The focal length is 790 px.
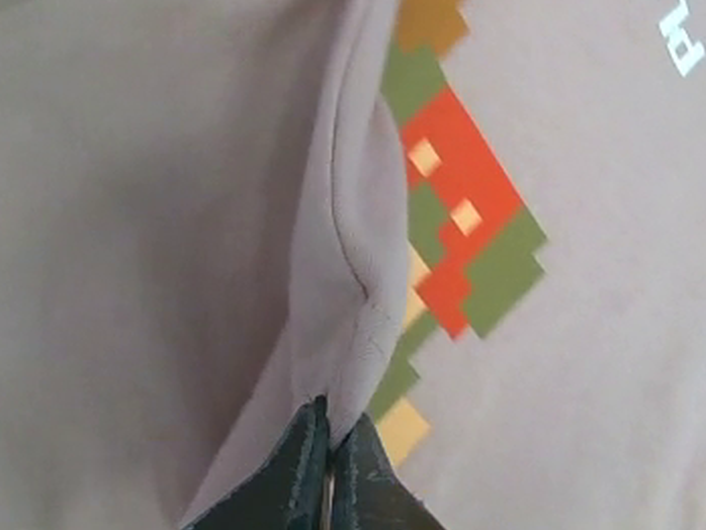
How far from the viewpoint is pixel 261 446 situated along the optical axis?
0.180 metres

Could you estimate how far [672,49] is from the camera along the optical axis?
0.805 ft

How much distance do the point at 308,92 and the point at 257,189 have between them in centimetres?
2.5

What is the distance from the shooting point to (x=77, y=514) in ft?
0.561

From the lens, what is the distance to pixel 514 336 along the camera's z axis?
22.8 centimetres

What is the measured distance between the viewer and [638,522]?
260mm

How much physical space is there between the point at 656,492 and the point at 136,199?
19.8cm

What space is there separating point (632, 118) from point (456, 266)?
0.075m

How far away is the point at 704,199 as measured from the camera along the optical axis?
0.848 feet

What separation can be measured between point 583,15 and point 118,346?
0.156m

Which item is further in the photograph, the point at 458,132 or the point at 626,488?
the point at 626,488

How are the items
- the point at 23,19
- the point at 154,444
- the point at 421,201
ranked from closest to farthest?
the point at 23,19 → the point at 154,444 → the point at 421,201

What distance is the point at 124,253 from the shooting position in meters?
0.170

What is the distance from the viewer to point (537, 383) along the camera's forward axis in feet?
0.767

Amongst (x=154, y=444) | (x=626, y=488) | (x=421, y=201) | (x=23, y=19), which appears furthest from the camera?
(x=626, y=488)

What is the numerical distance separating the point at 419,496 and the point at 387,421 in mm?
26

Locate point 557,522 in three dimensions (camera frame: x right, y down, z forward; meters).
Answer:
(0.065, 0.082, 0.243)

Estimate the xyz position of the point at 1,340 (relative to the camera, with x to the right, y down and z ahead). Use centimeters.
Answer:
(-7.2, 1.6, 16.1)

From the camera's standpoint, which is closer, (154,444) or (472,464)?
(154,444)

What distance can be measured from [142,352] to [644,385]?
0.164m

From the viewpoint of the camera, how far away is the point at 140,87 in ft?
0.547

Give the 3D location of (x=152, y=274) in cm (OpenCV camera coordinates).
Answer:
(-4.3, 0.2, 17.3)
